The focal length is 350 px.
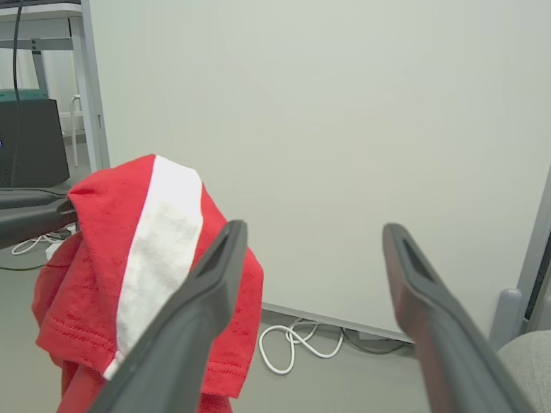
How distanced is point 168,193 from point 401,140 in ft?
1.682

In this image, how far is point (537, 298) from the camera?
0.611 metres

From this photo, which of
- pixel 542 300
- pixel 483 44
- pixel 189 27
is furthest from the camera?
pixel 189 27

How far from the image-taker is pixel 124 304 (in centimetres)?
19.5

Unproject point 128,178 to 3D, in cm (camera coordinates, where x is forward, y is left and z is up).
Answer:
(21.7, 8.7, 1.6)

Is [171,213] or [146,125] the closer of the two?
[171,213]

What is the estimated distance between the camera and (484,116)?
555 millimetres

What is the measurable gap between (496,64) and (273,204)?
1.623ft

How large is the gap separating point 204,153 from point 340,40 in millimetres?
375

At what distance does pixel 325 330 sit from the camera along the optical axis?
0.876m

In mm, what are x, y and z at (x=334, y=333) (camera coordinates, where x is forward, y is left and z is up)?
(865, -148, -326)

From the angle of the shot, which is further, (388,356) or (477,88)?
(388,356)

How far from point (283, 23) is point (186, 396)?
687mm

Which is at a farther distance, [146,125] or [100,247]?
[146,125]

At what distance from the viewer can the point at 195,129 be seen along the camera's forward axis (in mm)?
790

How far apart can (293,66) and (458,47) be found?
0.957 ft

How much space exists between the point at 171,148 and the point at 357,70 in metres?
0.453

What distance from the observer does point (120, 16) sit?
0.776 m

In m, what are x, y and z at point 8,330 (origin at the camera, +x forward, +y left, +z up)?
(0.903, 0.660, -0.308)

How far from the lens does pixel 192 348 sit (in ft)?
0.239

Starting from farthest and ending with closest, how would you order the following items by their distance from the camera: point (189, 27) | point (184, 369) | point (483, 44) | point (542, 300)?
point (189, 27) > point (542, 300) > point (483, 44) > point (184, 369)

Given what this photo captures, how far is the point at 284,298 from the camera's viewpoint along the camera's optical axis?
2.760ft

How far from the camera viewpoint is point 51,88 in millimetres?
2175
